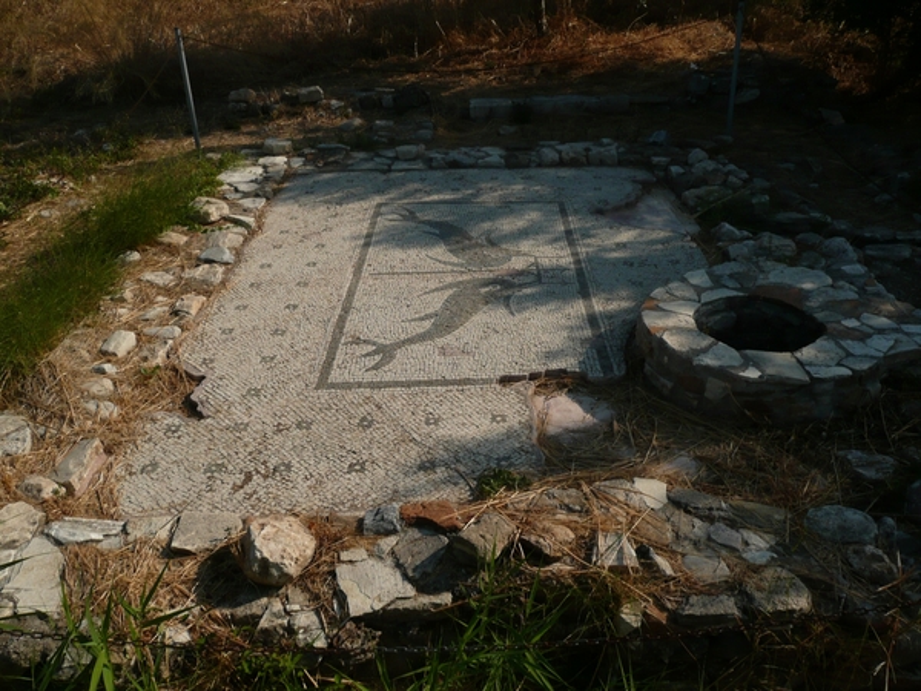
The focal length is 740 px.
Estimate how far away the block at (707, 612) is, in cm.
188.7
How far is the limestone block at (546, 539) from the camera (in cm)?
209.5
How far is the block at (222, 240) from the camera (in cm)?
402.2
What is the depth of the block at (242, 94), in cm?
627.4
